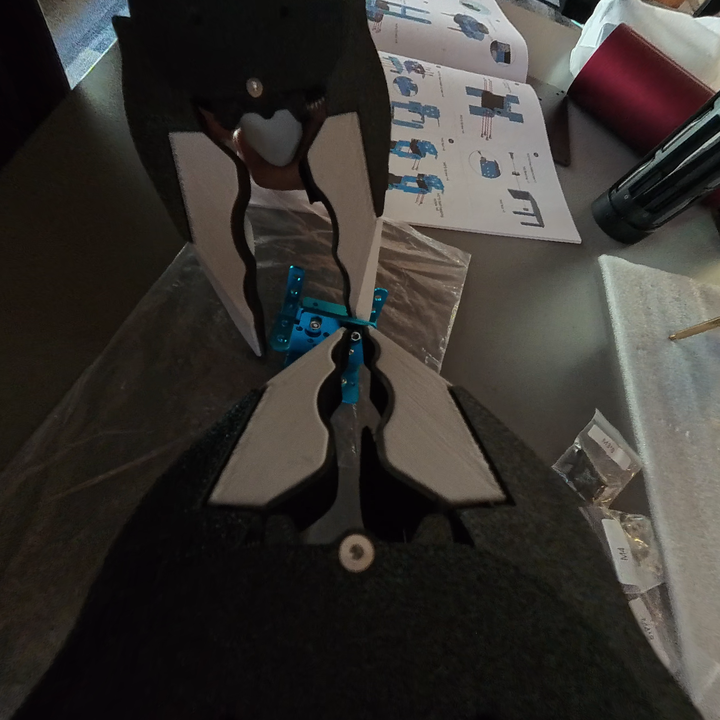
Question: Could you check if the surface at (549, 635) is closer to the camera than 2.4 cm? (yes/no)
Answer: No

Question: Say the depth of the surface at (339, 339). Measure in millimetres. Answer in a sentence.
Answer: The range from the camera to the surface at (339, 339) is 121 mm.

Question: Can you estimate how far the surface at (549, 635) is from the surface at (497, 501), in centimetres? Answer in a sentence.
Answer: Measured point to point, the surface at (497, 501) and the surface at (549, 635) are 2.3 cm apart.

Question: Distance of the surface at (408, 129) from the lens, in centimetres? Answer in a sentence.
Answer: The distance from the camera to the surface at (408, 129) is 26.8 cm.

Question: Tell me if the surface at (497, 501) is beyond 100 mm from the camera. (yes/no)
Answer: No

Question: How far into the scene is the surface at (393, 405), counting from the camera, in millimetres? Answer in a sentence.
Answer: The z-distance from the camera to the surface at (393, 405) is 88 mm.

